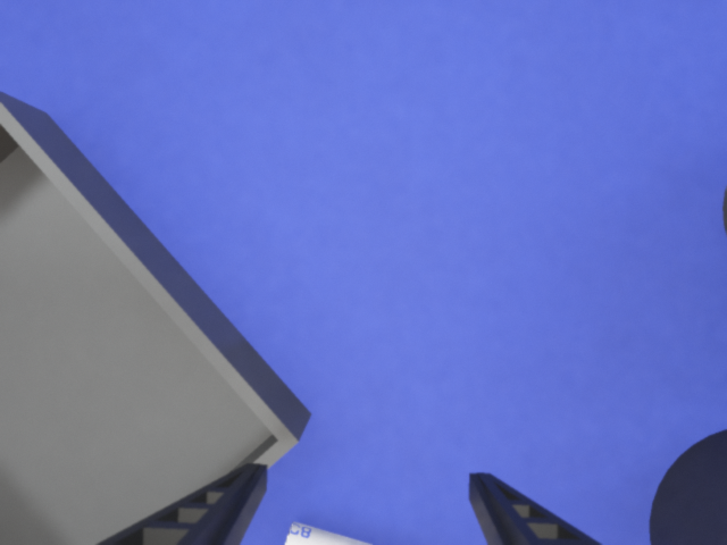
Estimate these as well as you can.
the tray located at column 110, row 357 distance from lens (cm)	15.8
pixel column 9, row 469 camera depth (cm)	16.0
pixel column 717, row 454 depth from viewpoint (cm)	14.5
depth at pixel column 477, row 195 (cm)	15.7
depth of pixel column 105, row 55 (cm)	16.1
depth reading for pixel column 299, row 196 (cm)	15.9
